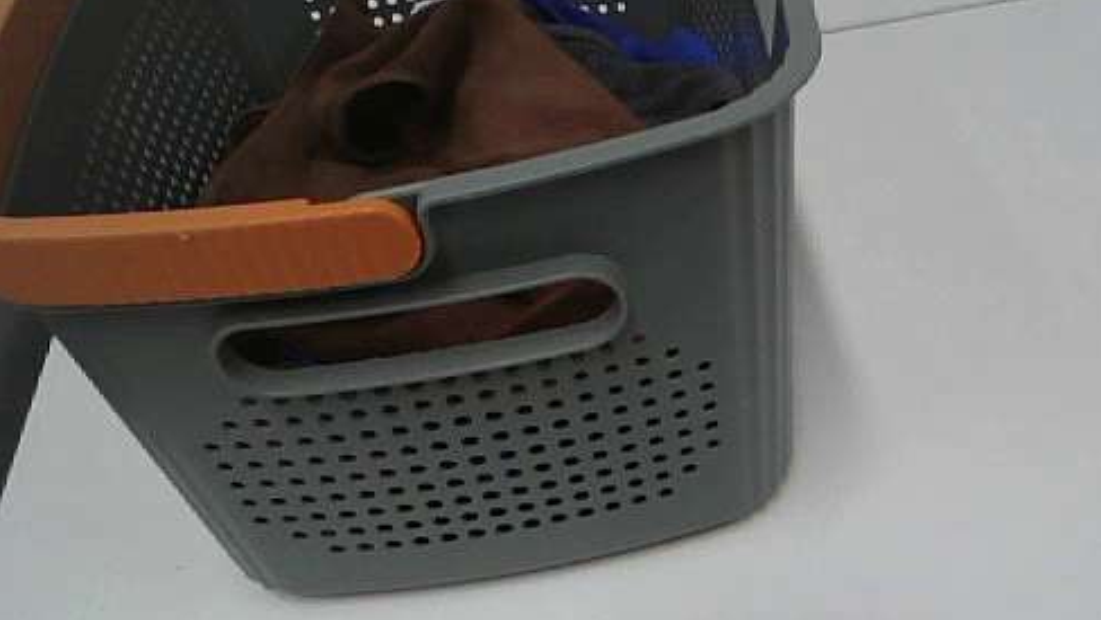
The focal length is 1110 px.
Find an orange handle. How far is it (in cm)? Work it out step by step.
Location: (199, 244)
Endpoints: (206, 209), (211, 301)
Size in the image = sqrt((211 - 206)^2 + (301 - 209)^2) = 92 px
True size ≈ 2.5 cm
Distance = focal length * true size / size in the image = 1110 * 2.5 / 92 = 30.2 cm
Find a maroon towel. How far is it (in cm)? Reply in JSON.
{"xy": [434, 91], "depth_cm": 44.0}
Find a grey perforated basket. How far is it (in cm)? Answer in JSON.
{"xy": [492, 440], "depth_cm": 37.7}
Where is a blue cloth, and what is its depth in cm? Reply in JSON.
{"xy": [639, 48], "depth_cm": 58.5}
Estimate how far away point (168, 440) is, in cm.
36.7
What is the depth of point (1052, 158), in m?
0.598
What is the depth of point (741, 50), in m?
0.476
